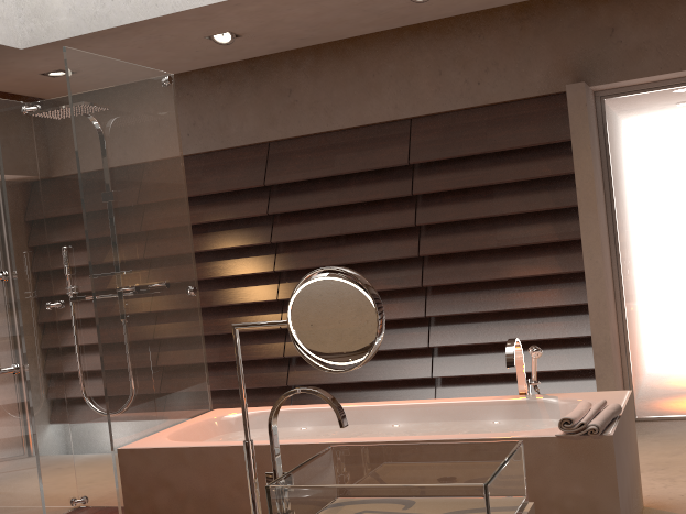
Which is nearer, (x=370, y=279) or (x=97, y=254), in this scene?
(x=97, y=254)

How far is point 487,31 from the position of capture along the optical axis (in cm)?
593

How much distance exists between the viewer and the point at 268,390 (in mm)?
6536

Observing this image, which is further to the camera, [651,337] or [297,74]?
[297,74]

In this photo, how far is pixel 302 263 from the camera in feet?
20.8

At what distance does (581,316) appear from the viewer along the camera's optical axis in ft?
19.0

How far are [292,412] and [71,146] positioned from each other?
1839 millimetres

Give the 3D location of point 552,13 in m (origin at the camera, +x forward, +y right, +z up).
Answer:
(5.80, 1.21, 1.41)

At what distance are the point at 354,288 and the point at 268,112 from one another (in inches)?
194

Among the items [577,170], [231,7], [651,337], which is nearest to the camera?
[231,7]

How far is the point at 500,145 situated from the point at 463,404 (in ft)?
6.67

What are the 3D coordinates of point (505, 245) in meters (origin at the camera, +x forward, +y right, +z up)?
(5.87, 0.96, 0.06)

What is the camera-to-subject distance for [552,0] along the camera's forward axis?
19.0ft

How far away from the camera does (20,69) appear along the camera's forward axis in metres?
5.70

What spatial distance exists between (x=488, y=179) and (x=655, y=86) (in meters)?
1.10

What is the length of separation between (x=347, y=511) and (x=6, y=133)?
3855mm

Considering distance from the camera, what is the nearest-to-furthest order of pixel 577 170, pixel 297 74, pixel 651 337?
pixel 577 170 → pixel 651 337 → pixel 297 74

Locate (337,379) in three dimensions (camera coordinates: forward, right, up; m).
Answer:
(6.28, -0.04, -0.79)

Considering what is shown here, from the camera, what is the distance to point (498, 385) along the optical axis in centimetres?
598

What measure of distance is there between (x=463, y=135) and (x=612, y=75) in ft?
2.98

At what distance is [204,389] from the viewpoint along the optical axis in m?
4.84

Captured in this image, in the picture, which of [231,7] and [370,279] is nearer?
[231,7]

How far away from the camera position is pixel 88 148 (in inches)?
162
